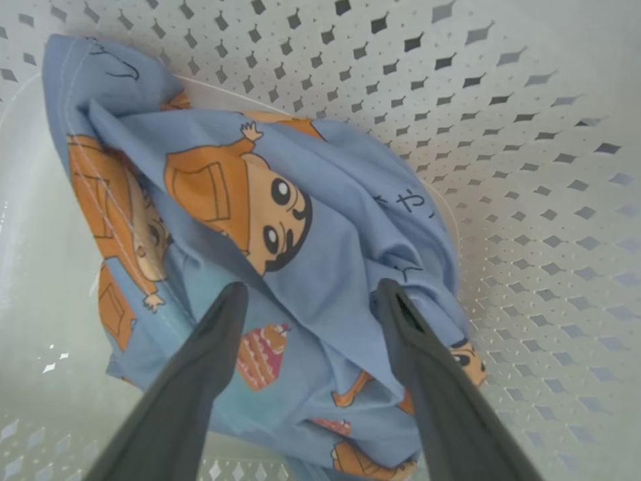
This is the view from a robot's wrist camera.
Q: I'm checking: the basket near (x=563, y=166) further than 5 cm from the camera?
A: yes
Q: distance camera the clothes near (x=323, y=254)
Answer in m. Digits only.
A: 0.107
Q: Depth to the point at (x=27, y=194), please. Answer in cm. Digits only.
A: 14.4
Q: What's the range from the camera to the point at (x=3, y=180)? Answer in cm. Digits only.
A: 13.8
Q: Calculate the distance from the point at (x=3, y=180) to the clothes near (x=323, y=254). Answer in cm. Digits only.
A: 14.7
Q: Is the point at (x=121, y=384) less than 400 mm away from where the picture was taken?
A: yes
